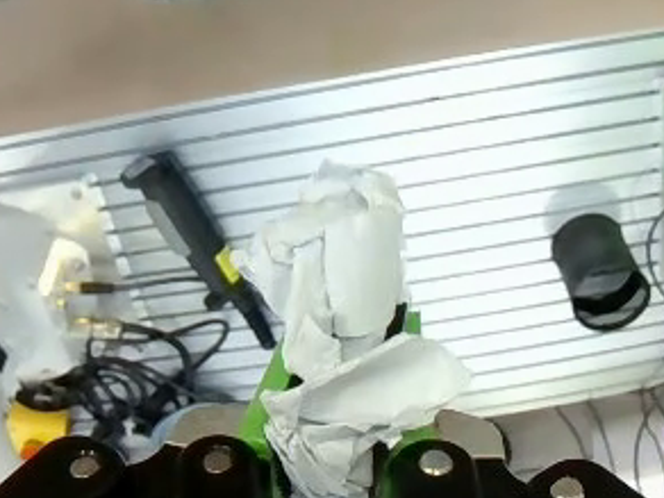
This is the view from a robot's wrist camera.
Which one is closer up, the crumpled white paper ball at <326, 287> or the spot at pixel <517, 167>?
crumpled white paper ball at <326, 287>
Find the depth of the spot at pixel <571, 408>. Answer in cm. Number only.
102.5
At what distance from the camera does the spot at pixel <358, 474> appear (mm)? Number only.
120
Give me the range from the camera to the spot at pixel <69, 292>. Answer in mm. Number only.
830
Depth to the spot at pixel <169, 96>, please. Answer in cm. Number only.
61.8
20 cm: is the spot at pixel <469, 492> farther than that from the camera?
No.
